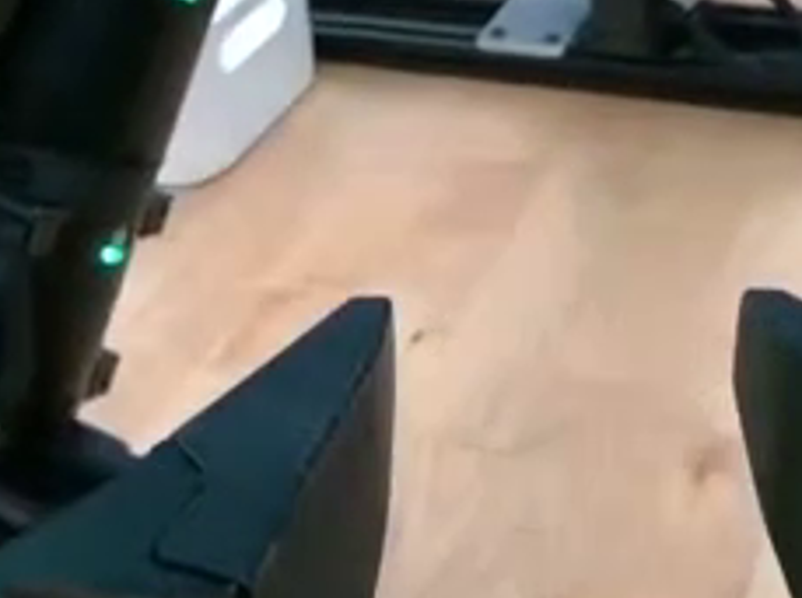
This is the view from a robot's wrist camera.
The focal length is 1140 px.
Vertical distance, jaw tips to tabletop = 245 millimeters.
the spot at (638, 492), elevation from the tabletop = 0 millimeters.
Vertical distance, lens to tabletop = 324 millimeters.
